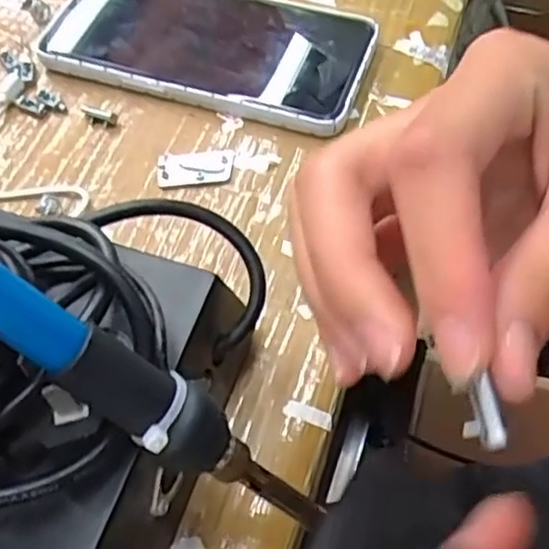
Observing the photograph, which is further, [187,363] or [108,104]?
[108,104]

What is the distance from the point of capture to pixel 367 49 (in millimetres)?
340

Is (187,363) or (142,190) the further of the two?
(142,190)

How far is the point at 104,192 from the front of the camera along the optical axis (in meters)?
0.310

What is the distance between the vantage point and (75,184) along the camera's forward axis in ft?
1.034

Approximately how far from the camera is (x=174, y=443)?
0.181 metres

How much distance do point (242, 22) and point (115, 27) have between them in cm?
6.7

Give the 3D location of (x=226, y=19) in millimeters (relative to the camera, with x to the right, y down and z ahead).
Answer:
(-25, -133, 351)

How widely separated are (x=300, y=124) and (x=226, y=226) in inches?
3.86

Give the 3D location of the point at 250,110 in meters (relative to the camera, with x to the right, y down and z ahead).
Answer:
(-0.012, -0.079, 0.324)

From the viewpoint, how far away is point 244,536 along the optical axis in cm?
23.4

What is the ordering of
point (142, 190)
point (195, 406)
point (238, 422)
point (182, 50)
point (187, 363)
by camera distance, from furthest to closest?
point (182, 50) > point (142, 190) > point (238, 422) > point (187, 363) > point (195, 406)

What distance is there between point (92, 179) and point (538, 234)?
226mm

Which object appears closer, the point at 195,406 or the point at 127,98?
the point at 195,406

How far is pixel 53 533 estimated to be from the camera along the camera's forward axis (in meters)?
0.190

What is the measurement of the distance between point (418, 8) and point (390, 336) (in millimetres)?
299

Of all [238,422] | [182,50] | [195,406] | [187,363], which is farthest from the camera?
[182,50]

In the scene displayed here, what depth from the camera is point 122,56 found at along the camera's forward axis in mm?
342

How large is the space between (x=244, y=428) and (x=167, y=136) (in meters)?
0.150

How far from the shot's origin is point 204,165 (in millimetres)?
314

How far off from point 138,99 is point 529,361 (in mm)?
265

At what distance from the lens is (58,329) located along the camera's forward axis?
6.46 inches

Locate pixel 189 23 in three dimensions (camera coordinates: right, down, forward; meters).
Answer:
(-0.045, -0.132, 0.352)
